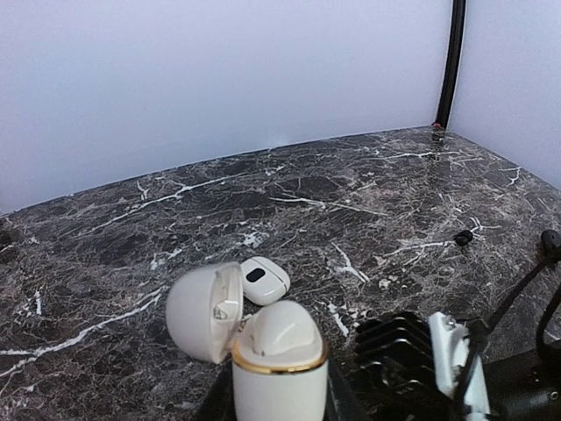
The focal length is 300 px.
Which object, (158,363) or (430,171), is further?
(430,171)

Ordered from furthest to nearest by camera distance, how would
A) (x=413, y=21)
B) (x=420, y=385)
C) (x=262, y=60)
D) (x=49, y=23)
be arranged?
1. (x=413, y=21)
2. (x=262, y=60)
3. (x=49, y=23)
4. (x=420, y=385)

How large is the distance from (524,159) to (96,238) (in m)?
0.977

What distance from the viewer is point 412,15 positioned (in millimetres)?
598

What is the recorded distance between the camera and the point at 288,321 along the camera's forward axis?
0.234 feet

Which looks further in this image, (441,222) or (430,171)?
(430,171)

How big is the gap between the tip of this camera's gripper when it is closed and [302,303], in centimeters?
18.9

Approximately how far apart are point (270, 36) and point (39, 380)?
609 mm

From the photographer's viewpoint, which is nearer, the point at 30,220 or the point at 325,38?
the point at 30,220

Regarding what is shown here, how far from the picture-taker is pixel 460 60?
0.710 m

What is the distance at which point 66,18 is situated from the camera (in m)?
0.325

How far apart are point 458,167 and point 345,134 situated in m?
0.281

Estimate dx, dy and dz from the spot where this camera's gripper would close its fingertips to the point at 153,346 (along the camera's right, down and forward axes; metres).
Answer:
(-0.107, 0.064, 0.139)

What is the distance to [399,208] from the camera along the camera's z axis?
41.2cm

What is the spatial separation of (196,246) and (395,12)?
0.687m

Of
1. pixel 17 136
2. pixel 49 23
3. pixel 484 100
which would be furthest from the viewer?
pixel 484 100

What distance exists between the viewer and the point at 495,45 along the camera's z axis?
586 millimetres

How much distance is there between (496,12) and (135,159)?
97.9 centimetres

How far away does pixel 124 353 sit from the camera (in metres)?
0.222

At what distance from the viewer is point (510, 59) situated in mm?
562

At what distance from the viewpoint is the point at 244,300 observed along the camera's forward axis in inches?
10.94

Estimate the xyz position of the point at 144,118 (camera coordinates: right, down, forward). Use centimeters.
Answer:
(-22.6, -16.2, 47.7)

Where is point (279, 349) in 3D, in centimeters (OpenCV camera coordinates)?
(0.1, 3.2, 6.6)

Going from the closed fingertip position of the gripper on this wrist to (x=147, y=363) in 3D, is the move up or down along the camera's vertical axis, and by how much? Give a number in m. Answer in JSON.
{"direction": "down", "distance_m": 0.074}

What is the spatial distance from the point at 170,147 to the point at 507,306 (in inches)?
22.57

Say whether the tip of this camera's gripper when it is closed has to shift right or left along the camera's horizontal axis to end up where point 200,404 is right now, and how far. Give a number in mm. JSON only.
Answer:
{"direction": "left", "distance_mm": 21}

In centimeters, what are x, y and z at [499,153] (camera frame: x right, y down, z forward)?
(65.6, -16.8, 69.2)
